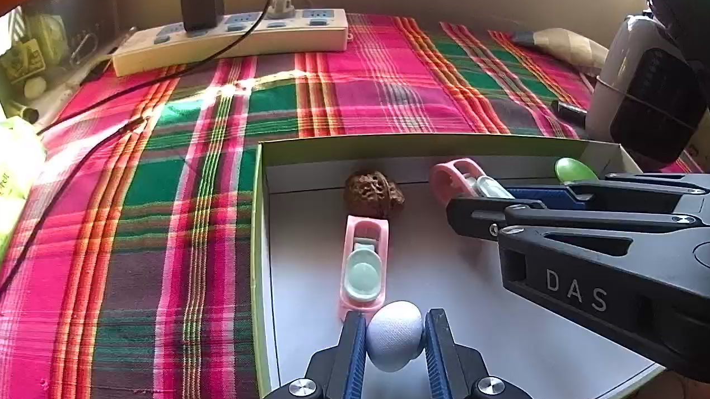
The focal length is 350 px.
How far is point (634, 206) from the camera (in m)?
0.119
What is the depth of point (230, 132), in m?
0.204
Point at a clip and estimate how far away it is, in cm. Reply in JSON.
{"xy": [464, 180], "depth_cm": 16.0}
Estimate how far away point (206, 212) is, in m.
0.162
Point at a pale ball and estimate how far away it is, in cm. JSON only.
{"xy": [395, 342], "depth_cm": 10.9}
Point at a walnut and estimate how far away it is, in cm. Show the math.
Pixel: (374, 191)
Edges: (343, 190), (403, 197)
Size in pixels = sqrt((403 - 343)^2 + (197 - 190)^2) = 60 px
Real size ≈ 2.8 cm
Depth = focal length * real size / size in pixels = 350 * 2.8 / 60 = 16.3 cm
